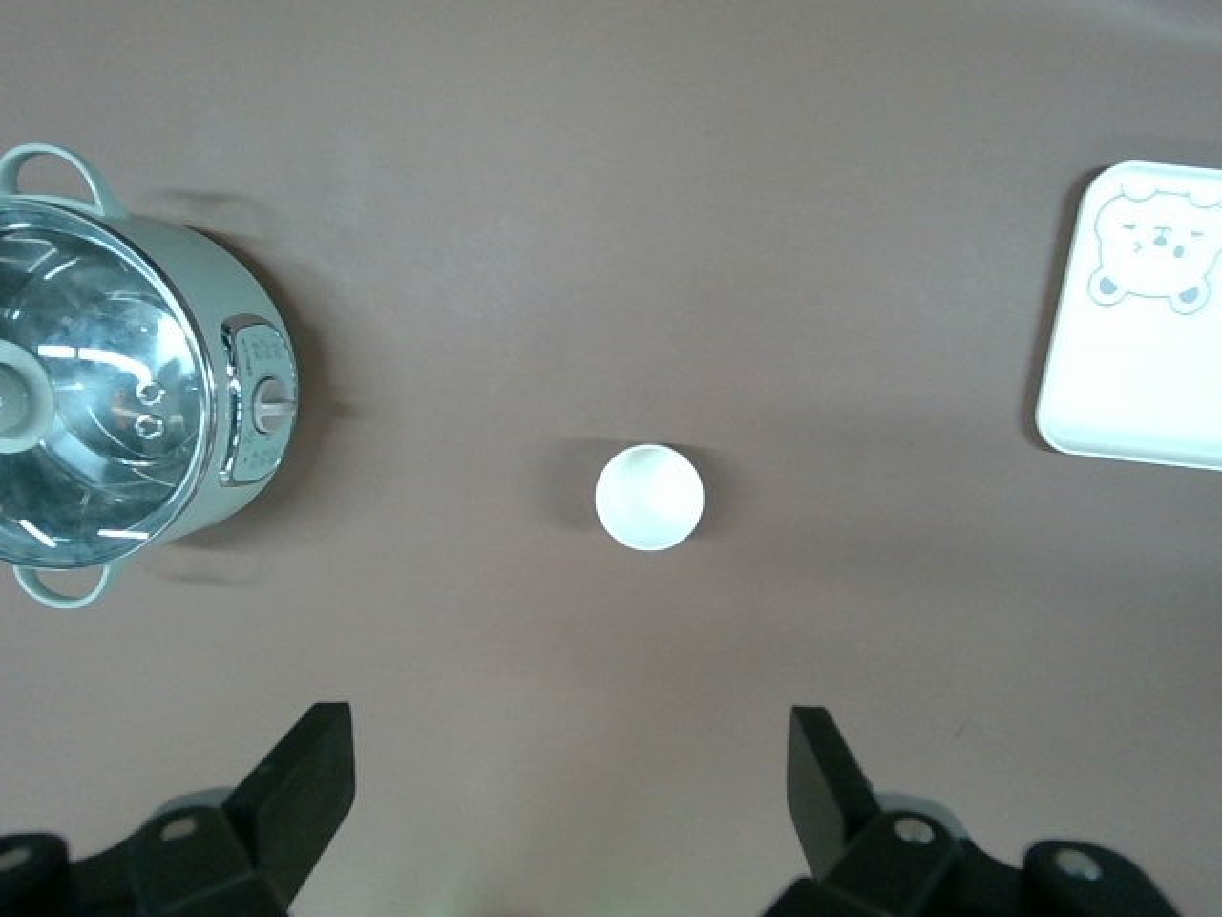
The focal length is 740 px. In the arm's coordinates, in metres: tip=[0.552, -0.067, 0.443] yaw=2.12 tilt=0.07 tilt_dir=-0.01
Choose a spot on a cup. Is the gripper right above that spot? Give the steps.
Cup: pixel (652, 491)
Where the gripper would land: (622, 476)
Error right in the picture ≈ 0.021 m
Error up in the picture ≈ -0.012 m
Picture right, in the arm's axes = (cos(yaw), sin(yaw)) = (cos(2.12), sin(2.12)) = (-0.522, 0.853)
Picture up, in the arm's axes = (-sin(yaw), cos(yaw)) = (-0.853, -0.522)
Move = error right * picture right + error up * picture up = 0.021 * (-0.522, 0.853) + (-0.012) * (-0.853, -0.522) = (-0.001, 0.024) m
Goal = tip + move = (0.552, -0.067) + (-0.001, 0.024) = (0.551, -0.043) m
Length of the move = sqrt((-0.001)^2 + 0.024^2) = 0.024 m
Lined up (within 0.02 m)? 0.024 >= 0.02, so no
